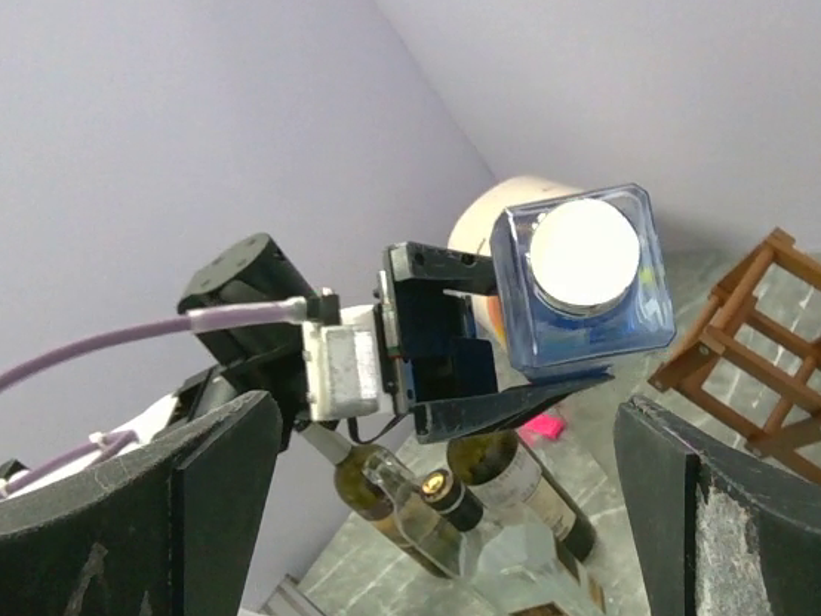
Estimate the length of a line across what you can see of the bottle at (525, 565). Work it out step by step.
Real size ≈ 7.6 cm
Edges: (492, 605), (552, 535)
Size in pixels = √((552 − 492)² + (605 − 535)²) = 92 px
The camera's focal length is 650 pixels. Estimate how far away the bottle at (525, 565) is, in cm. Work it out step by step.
Distance from the camera = focal length × real size / size in pixels = 650 × 7.6 / 92 = 53.7 cm
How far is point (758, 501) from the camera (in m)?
0.08
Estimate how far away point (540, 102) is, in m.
0.93
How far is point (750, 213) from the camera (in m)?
0.85
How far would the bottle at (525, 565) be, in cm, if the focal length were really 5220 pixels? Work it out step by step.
Distance from the camera = focal length × real size / size in pixels = 5220 × 7.6 / 92 = 431.2 cm
